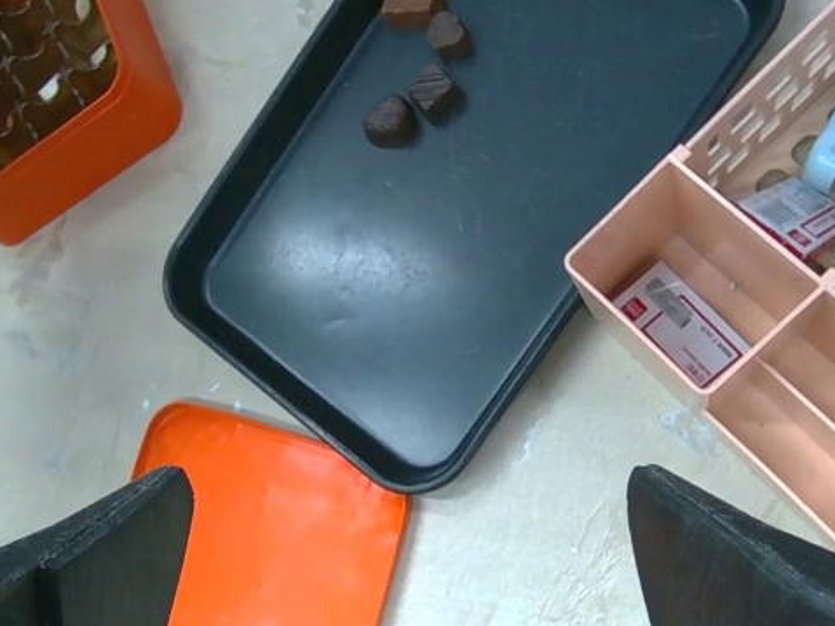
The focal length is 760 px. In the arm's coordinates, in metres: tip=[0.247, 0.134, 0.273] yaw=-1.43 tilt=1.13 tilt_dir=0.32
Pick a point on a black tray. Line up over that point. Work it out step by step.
Black tray: at (366, 278)
Spot straight below the gripper: (596, 529)
Gap right in the picture: about -0.129 m
Gap up in the picture: about 0.152 m
Picture right, in the arm's axes = (cos(yaw), sin(yaw)) = (cos(-1.43), sin(-1.43)) = (0.140, -0.990)
Picture up, in the arm's axes = (-sin(yaw), cos(yaw)) = (0.990, 0.140)
Move = gap right * picture right + gap up * picture up = -0.129 * (0.140, -0.990) + 0.152 * (0.990, 0.140) = (0.132, 0.149) m
New position = tip + move = (0.247, 0.134) + (0.132, 0.149) = (0.379, 0.283) m
Length of the move = sqrt(0.132^2 + 0.149^2) = 0.199 m
Already lined up (within 0.02 m)? 0.199 >= 0.02, so no
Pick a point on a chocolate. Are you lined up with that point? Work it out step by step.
Chocolate: at (387, 119)
Spot straight below the gripper: (596, 529)
Gap right in the picture: about -0.108 m
Gap up in the picture: about 0.243 m
Picture right, in the arm's axes = (cos(yaw), sin(yaw)) = (cos(-1.43), sin(-1.43)) = (0.140, -0.990)
Picture up, in the arm's axes = (-sin(yaw), cos(yaw)) = (0.990, 0.140)
Move = gap right * picture right + gap up * picture up = -0.108 * (0.140, -0.990) + 0.243 * (0.990, 0.140) = (0.225, 0.141) m
New position = tip + move = (0.247, 0.134) + (0.225, 0.141) = (0.472, 0.275) m
Length of the move = sqrt(0.225^2 + 0.141^2) = 0.266 m
Lined up (within 0.02 m)? 0.266 >= 0.02, so no
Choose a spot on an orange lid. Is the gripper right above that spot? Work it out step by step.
Orange lid: at (295, 529)
Spot straight below the gripper: (596, 529)
Gap right in the picture: about -0.174 m
Gap up in the picture: about 0.002 m
Picture right, in the arm's axes = (cos(yaw), sin(yaw)) = (cos(-1.43), sin(-1.43)) = (0.140, -0.990)
Picture up, in the arm's axes = (-sin(yaw), cos(yaw)) = (0.990, 0.140)
Move = gap right * picture right + gap up * picture up = -0.174 * (0.140, -0.990) + 0.002 * (0.990, 0.140) = (-0.022, 0.173) m
New position = tip + move = (0.247, 0.134) + (-0.022, 0.173) = (0.225, 0.307) m
Length of the move = sqrt((-0.022)^2 + 0.173^2) = 0.174 m
Lined up (within 0.02 m)? 0.174 >= 0.02, so no
